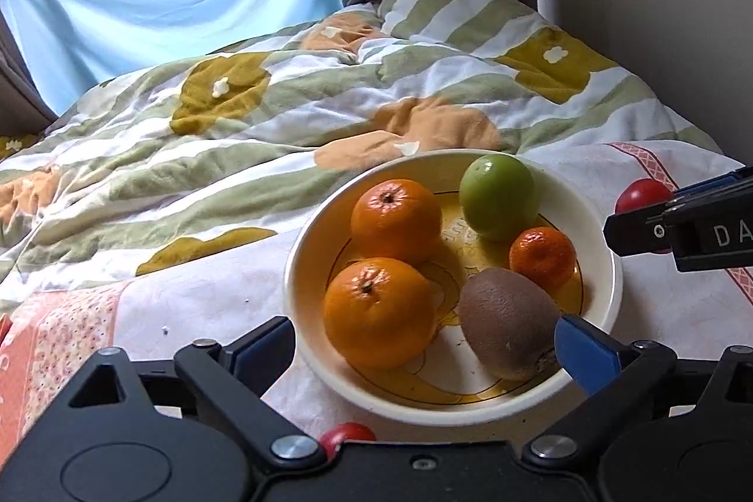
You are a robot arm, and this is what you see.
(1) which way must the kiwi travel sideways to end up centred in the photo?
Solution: left
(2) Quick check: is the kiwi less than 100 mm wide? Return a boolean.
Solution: True
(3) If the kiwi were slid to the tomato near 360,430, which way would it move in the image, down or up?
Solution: down
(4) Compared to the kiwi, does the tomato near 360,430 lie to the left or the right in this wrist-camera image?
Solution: left
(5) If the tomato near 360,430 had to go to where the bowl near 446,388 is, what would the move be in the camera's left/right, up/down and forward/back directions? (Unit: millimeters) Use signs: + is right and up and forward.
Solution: 43, 13, 27
